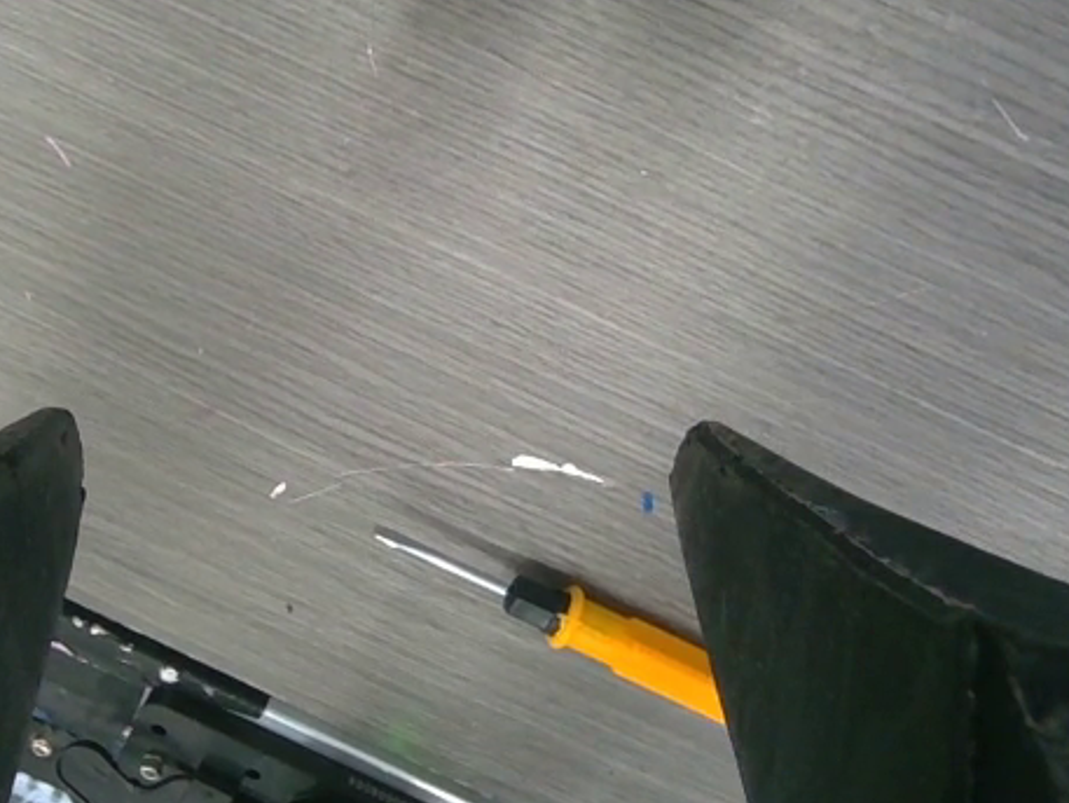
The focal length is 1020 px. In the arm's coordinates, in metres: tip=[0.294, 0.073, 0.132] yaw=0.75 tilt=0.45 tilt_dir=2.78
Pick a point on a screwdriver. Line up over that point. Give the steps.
Screwdriver: at (651, 659)
Spot straight below the gripper: (480, 167)
Gap right in the picture ≈ 0.059 m
Gap up in the picture ≈ -0.151 m
Picture right, in the arm's axes = (cos(yaw), sin(yaw)) = (cos(0.75), sin(0.75)) = (0.732, 0.682)
Picture up, in the arm's axes = (-sin(yaw), cos(yaw)) = (-0.682, 0.732)
Move = gap right × picture right + gap up × picture up = 0.059 × (0.732, 0.682) + (-0.151) × (-0.682, 0.732) = (0.146, -0.070) m
Goal = tip + move = (0.294, 0.073) + (0.146, -0.070) = (0.440, 0.003) m
Distance to move = √(0.146² + (-0.070)²) = 0.162 m
Lined up before the move (within 0.02 m)? 0.162 ≥ 0.02, so no
